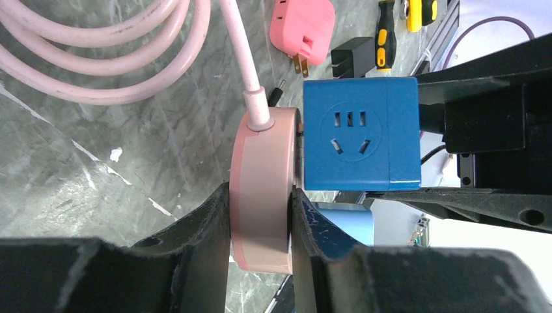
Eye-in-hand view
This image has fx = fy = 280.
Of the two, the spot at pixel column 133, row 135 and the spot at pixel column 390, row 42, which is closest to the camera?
The spot at pixel column 133, row 135.
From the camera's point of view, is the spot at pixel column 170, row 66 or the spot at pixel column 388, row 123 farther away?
The spot at pixel column 388, row 123.
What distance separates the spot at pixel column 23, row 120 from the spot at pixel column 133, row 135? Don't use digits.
Five centimetres.
